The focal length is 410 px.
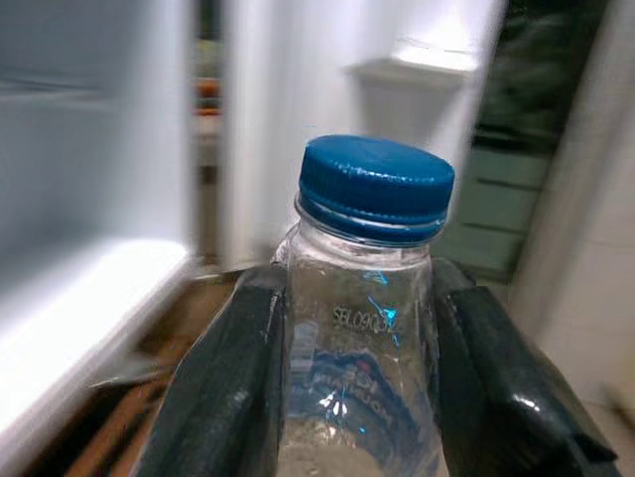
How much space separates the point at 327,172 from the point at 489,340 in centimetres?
3.9

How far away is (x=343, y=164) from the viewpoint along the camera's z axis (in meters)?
0.071

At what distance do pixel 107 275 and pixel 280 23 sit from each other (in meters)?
0.314

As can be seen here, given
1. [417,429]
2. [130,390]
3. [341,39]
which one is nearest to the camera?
[417,429]

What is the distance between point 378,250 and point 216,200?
41.2cm

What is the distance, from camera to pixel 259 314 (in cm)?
7.3

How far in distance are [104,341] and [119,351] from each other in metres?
0.018

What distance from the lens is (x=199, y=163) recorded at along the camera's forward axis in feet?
1.463

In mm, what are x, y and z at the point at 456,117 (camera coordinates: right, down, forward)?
(195, -174, 580)

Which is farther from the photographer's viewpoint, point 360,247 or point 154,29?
point 154,29

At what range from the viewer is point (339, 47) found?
0.453 meters

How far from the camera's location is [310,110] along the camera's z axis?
1.513 feet

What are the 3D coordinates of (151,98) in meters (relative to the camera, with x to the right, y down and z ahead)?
(-0.179, -0.147, 0.421)

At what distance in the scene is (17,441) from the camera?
0.257 meters

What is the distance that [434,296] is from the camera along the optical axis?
8.2 cm

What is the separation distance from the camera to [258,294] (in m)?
0.079

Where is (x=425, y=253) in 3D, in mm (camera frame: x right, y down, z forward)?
(20, 3, 80)

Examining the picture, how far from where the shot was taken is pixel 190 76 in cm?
40.9

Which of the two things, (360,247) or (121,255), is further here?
(121,255)

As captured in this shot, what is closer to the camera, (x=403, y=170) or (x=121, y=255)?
(x=403, y=170)

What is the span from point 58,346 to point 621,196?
3.540ft

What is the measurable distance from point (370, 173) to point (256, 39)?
1.244 feet

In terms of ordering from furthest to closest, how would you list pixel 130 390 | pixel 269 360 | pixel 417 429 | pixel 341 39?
1. pixel 341 39
2. pixel 130 390
3. pixel 417 429
4. pixel 269 360
